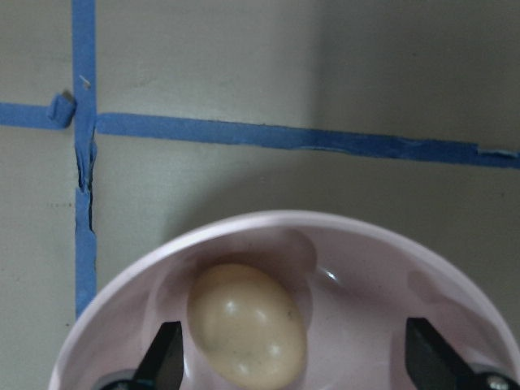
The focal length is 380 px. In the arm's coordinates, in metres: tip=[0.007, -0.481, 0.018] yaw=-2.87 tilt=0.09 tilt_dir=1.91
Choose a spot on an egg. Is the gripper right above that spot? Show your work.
Egg: pixel (246, 324)
Spot straight below the gripper: (291, 331)
Gap right in the image ≈ -0.019 m
Gap up in the image ≈ 0.007 m
Image right, in the arm's axes = (cos(yaw), sin(yaw)) = (cos(-2.87), sin(-2.87)) = (-0.963, -0.268)
Image up, in the arm's axes = (-sin(yaw), cos(yaw)) = (0.268, -0.963)
Move = gap right * image right + gap up * image up = -0.019 * (-0.963, -0.268) + 0.007 * (0.268, -0.963) = (0.020, -0.002) m
New position = tip + move = (0.007, -0.481) + (0.020, -0.002) = (0.027, -0.483) m
Distance to move = sqrt(0.020^2 + (-0.002)^2) = 0.02010 m
Lined up (within 0.02 m)? 0.02010 >= 0.02, so no
